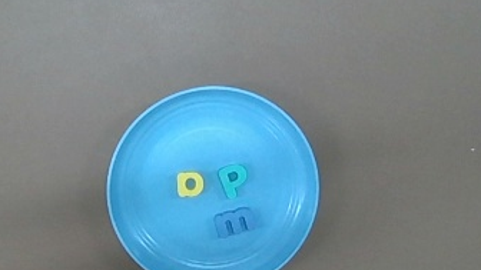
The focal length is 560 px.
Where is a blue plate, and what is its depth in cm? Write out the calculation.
Pixel: (212, 180)
Endpoints: (108, 190), (318, 190)
Span in pixels = 318 - 108 = 210 px
Actual span: about 19.6 cm
Depth = focal length * actual span / span in pixels = 560 * 19.6 / 210 = 52.3 cm
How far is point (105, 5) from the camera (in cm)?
51.0
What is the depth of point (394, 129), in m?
0.531
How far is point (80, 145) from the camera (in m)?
0.533
